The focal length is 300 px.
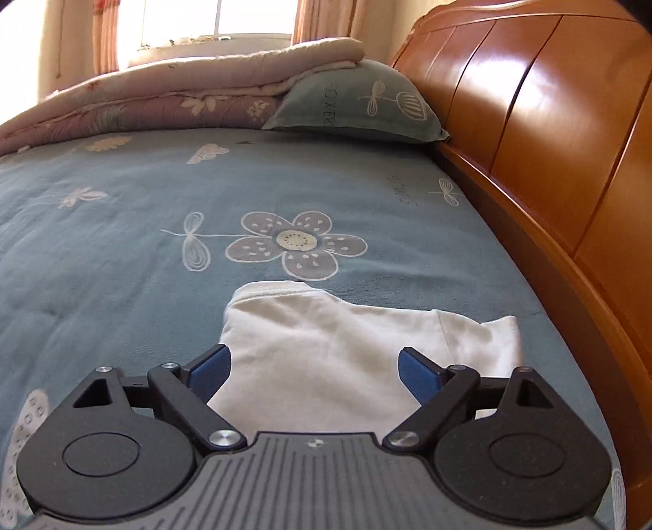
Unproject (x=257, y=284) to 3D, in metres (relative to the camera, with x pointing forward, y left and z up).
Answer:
(0.239, 0.046, -0.003)

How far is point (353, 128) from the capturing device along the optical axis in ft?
2.168

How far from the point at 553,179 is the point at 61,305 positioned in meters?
0.615

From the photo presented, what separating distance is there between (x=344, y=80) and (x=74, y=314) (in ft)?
2.412

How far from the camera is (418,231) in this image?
0.390 meters

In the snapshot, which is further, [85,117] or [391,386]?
[85,117]

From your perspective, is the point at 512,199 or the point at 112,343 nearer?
the point at 112,343

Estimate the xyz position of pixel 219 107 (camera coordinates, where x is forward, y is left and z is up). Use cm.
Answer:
(74.5, 27.6, 49.7)

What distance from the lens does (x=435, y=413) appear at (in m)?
0.066

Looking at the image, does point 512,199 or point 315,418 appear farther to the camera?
point 512,199

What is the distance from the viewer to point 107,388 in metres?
0.069

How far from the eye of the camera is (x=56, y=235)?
318 millimetres

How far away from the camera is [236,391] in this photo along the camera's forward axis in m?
0.153

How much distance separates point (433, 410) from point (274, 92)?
0.914m

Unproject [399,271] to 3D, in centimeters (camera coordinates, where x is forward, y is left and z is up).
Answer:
(31.4, -9.0, 1.0)

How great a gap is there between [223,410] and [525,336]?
0.284 metres

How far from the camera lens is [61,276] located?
25.8 cm

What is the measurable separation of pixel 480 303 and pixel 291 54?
2.641 feet

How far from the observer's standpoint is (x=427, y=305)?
0.907 ft

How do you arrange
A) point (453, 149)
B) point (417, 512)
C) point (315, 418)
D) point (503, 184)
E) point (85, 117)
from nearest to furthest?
point (417, 512) → point (315, 418) → point (503, 184) → point (453, 149) → point (85, 117)

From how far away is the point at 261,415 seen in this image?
0.461 ft

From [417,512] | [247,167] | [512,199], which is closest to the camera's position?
[417,512]

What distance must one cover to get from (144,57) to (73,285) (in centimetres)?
267.5
